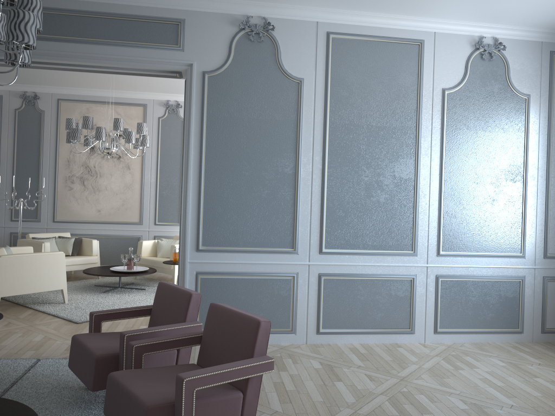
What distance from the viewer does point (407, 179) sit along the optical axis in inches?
160

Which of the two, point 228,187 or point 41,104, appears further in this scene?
point 41,104

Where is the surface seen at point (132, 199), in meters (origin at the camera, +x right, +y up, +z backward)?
(-2.20, 0.00, -7.29)

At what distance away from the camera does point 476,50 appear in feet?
13.6

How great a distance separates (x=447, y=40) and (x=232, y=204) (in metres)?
2.31

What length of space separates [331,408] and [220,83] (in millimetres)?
2519

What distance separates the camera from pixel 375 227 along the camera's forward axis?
404cm

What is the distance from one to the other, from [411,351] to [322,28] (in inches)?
107

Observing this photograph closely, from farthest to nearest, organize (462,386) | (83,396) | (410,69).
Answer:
(410,69) → (462,386) → (83,396)

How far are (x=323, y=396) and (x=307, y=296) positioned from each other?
1.14m

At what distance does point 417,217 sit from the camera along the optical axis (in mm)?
4081

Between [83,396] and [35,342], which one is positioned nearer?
[83,396]

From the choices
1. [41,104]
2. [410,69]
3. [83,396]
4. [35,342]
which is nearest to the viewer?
[83,396]

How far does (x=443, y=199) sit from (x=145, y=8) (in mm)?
2901

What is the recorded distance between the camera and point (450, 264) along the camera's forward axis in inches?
163

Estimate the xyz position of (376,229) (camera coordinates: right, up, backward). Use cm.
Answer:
(83, -25, -404)

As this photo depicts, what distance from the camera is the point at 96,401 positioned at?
8.78 feet

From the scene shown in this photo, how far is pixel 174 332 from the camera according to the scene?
102 inches

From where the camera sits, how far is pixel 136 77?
6.37 m

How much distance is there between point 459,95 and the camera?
414cm

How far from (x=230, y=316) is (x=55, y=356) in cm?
185

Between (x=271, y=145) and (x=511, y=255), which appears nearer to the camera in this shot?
(x=271, y=145)

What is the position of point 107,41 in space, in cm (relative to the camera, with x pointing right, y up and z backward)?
(-132, 123, -372)
